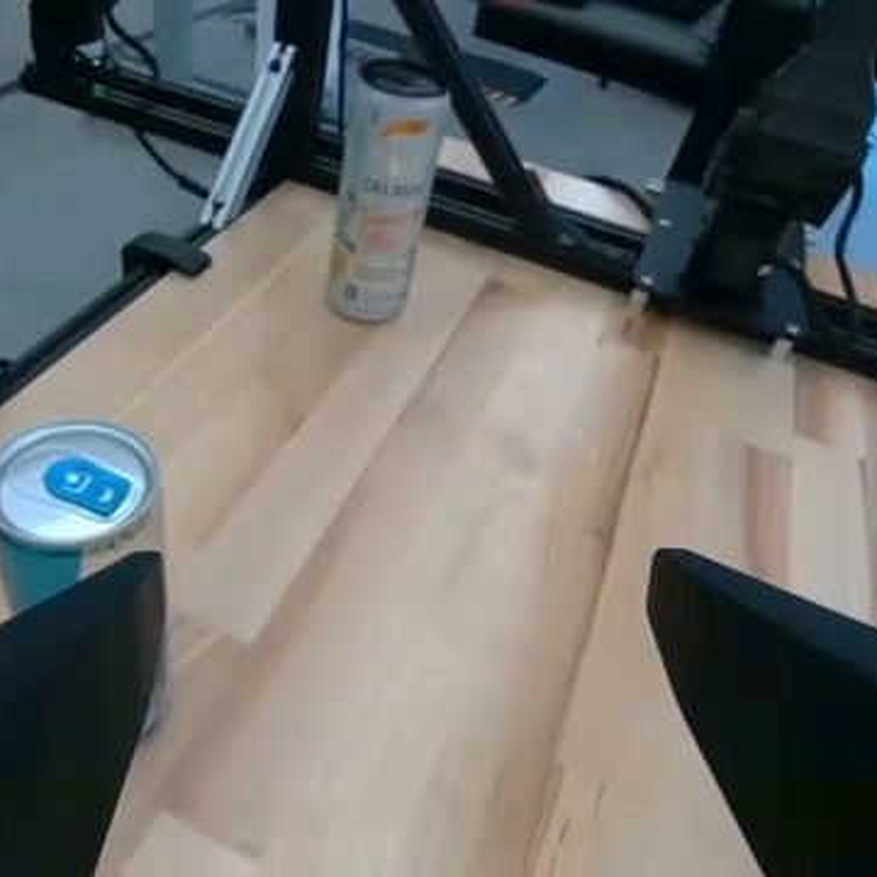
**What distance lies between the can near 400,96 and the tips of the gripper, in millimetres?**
386

